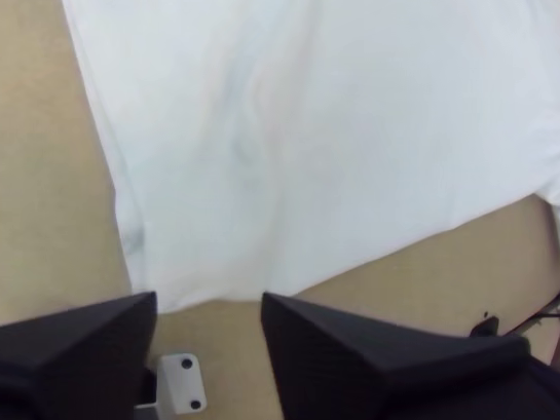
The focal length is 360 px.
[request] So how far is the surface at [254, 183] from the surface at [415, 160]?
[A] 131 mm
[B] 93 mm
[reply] A
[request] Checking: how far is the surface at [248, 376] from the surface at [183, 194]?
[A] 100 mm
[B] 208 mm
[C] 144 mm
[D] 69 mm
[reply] C
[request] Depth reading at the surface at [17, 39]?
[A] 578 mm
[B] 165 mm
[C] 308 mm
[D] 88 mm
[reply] B
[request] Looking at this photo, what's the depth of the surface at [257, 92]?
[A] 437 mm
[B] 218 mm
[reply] B
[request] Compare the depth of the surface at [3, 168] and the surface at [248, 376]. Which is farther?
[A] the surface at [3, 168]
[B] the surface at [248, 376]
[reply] B
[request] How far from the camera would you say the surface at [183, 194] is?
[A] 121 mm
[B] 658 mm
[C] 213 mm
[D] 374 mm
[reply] C
